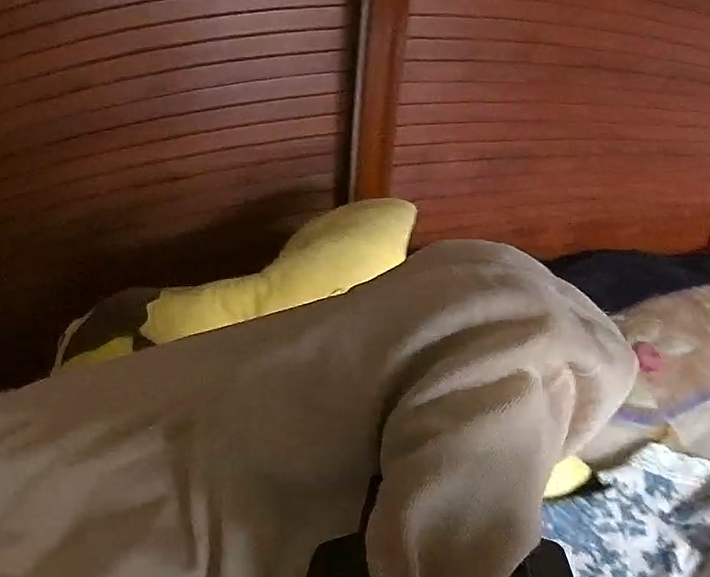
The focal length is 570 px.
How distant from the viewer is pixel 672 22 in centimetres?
60.4

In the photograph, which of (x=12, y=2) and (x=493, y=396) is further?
(x=12, y=2)

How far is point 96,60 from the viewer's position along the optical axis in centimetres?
48.1

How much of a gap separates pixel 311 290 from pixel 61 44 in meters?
0.340

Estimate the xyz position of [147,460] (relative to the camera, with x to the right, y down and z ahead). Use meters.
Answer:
(-0.070, 0.054, 0.176)

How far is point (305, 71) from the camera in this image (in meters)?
0.551

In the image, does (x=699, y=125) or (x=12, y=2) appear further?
(x=699, y=125)

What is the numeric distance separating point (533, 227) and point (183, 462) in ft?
2.273

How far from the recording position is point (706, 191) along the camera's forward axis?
0.816m

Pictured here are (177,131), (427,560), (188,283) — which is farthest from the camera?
(188,283)

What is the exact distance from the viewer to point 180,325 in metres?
0.432

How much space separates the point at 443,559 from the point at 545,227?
0.754 metres

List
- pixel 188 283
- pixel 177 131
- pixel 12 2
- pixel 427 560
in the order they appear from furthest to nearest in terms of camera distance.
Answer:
pixel 188 283 > pixel 177 131 > pixel 12 2 > pixel 427 560

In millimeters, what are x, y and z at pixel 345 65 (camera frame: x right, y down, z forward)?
(-15, -226, 560)

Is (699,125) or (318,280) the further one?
(699,125)

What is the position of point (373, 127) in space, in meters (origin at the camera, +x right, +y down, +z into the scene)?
(0.017, -0.169, 0.596)

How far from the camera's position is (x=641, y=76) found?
652 mm

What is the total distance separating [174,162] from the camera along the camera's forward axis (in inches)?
22.54

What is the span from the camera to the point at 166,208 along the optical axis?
1.977 feet

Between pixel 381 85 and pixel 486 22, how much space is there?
0.134 m

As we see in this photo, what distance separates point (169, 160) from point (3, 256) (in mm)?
222

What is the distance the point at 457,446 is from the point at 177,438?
11.1 cm

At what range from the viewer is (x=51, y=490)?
0.180m
